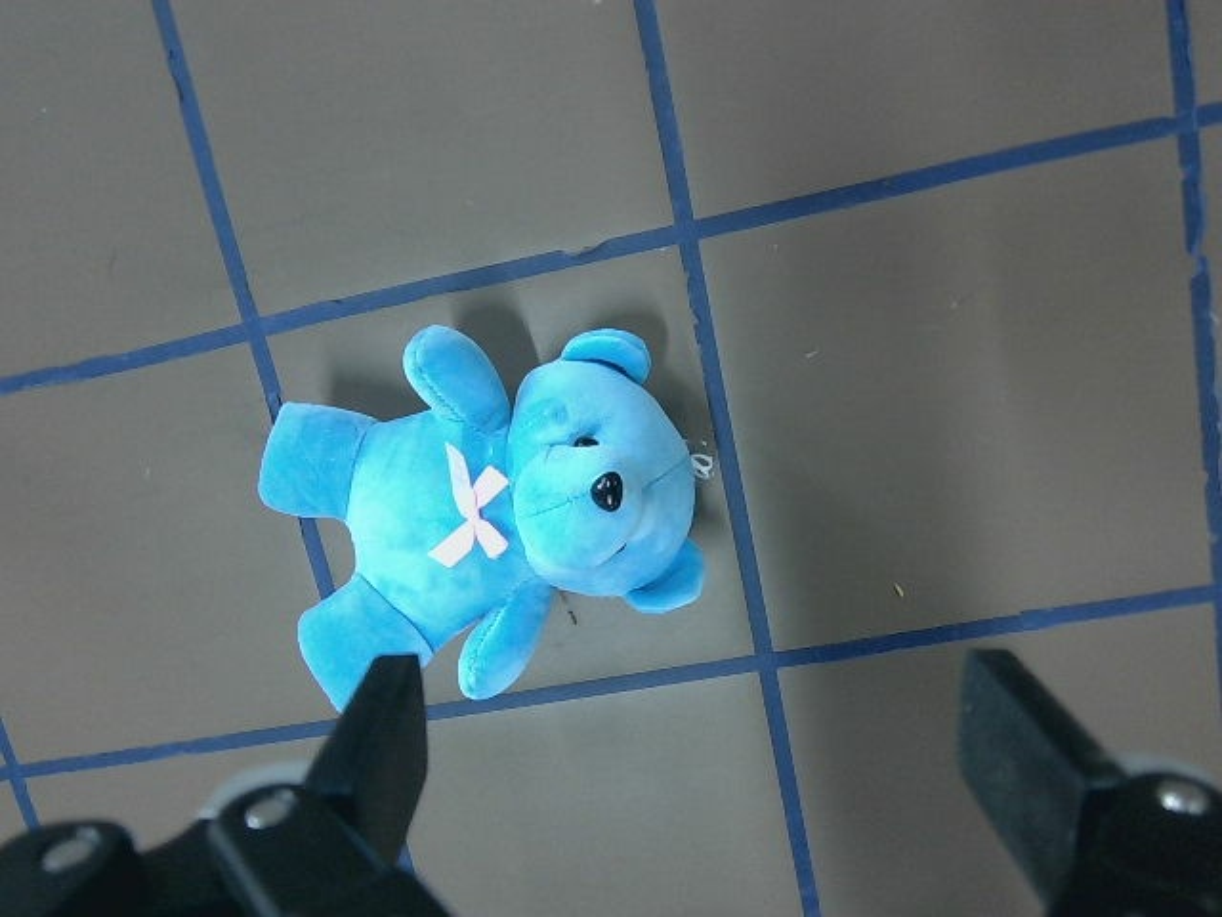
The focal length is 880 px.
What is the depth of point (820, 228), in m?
0.440
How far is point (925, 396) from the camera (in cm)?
44.8
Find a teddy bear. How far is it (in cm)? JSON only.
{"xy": [497, 507], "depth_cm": 41.6}
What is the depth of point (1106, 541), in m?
0.451
